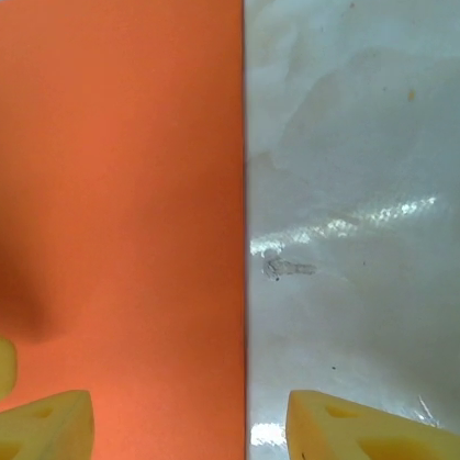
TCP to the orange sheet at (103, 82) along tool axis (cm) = 7.8
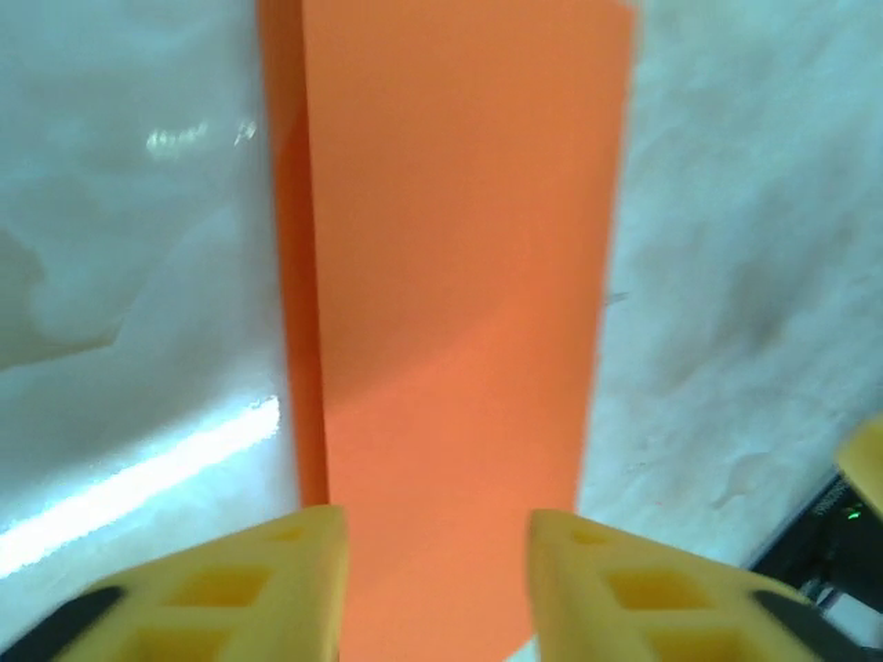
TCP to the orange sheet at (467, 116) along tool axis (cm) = 6.2
